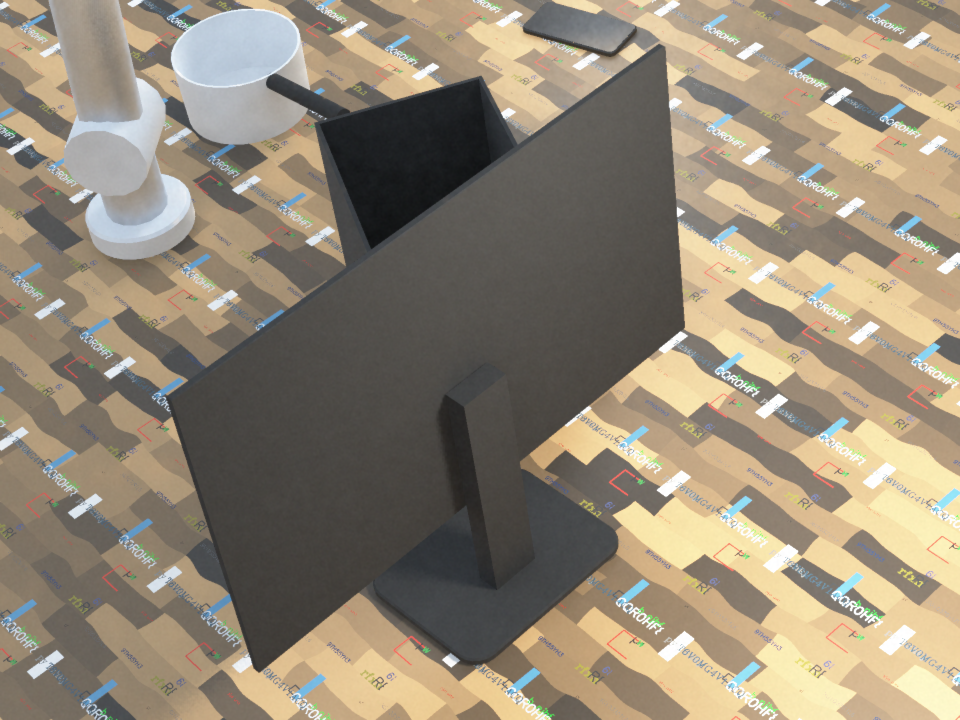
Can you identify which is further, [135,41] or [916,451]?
[135,41]

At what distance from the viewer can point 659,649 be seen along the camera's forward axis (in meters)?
2.048

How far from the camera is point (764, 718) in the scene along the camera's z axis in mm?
1975

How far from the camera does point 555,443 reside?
226.1 centimetres

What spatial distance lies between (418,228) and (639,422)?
0.551 m

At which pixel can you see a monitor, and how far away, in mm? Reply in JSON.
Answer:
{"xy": [446, 391], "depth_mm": 1940}

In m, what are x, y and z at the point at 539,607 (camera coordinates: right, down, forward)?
(0.060, 0.249, 2.090)

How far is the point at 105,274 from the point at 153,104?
219mm

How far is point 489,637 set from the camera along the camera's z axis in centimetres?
207.1

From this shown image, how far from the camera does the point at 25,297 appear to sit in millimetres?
2540

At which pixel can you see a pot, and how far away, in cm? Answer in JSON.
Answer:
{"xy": [241, 60], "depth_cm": 280.9}

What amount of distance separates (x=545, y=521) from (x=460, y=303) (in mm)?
364

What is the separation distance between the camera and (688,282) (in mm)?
2418

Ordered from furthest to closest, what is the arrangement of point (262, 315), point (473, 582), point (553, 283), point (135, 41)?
point (135, 41)
point (262, 315)
point (473, 582)
point (553, 283)

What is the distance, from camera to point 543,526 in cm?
216.6

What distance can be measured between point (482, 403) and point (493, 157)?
568mm

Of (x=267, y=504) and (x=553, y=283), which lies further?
(x=553, y=283)

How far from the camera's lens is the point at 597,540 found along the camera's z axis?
2.144 meters

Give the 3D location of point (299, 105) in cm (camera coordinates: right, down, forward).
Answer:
(-23.6, -33.3, 271.6)
